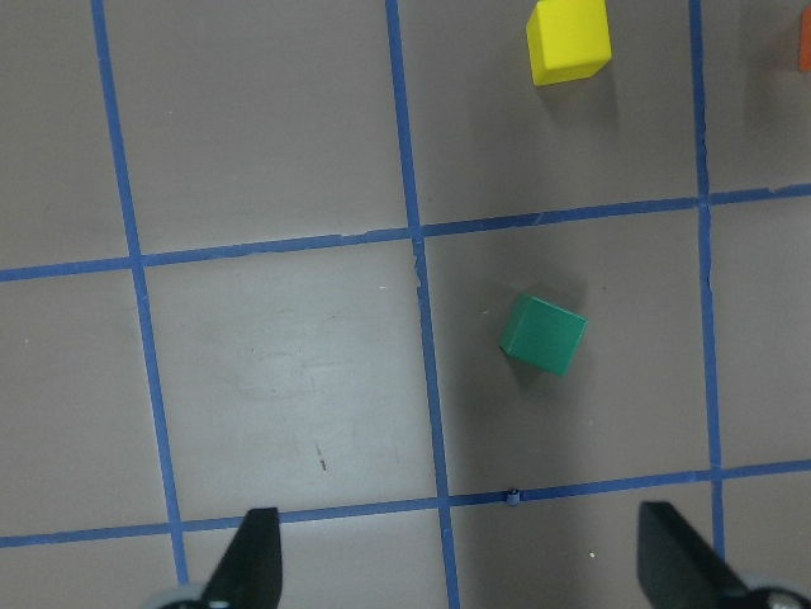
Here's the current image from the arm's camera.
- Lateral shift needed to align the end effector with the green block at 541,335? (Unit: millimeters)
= 87 right
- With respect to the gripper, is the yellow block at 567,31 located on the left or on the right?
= right
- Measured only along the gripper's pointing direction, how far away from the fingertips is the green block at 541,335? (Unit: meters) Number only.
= 0.292
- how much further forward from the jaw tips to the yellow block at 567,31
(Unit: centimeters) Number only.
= 29.6
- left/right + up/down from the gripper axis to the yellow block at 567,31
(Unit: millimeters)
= 100 right, then 226 up
